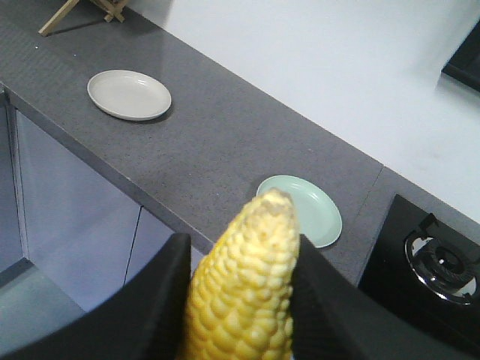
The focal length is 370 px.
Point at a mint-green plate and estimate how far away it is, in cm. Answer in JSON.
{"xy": [319, 214], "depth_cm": 84.1}
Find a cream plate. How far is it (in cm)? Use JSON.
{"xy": [129, 94], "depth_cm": 94.3}
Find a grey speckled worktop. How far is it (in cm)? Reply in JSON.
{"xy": [211, 143], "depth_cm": 91.2}
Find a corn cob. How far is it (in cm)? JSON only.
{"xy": [244, 301], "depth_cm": 9.5}
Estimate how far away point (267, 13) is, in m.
1.072
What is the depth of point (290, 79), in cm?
112.7
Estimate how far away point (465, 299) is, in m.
0.779
